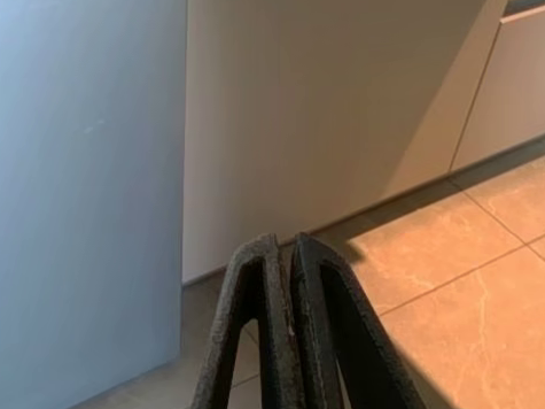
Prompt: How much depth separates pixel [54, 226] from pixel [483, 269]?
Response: Approx. 52.9 centimeters.

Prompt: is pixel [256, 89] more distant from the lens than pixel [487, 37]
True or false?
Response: False.

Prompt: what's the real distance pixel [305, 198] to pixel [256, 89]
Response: Approx. 26.0 centimeters.

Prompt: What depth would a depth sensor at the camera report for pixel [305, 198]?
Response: Approx. 117.5 centimeters.

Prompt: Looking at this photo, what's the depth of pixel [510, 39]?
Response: Approx. 124.1 centimeters.

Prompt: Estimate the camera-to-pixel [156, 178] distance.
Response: Approx. 86.2 centimeters.

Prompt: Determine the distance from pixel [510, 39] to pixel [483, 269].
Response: Approx. 39.1 centimeters.

